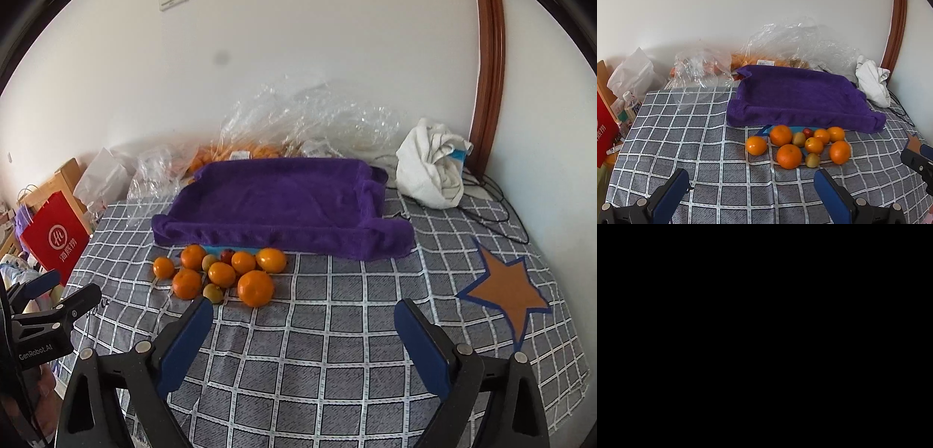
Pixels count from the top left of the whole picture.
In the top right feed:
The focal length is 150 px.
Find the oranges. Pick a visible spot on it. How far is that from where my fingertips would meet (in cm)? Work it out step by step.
Where the fingertips would meet: pixel (751, 166), depth ≈ 13.1 cm
Oranges: pixel (788, 155), depth ≈ 22.2 cm
Forward = object depth - fingertip depth = 22.2 - 13.1 = 9.1 cm
Right of the fingertips ≈ 5.6 cm
Down from the fingertips ≈ 0.9 cm
Distance = sqrt(forward^2 + right^2 + down^2) = sqrt(9.1^2 + 5.6^2 + 0.9^2) = 10.7 cm
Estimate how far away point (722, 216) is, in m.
0.18
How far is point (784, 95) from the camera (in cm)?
36.5
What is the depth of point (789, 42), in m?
0.46
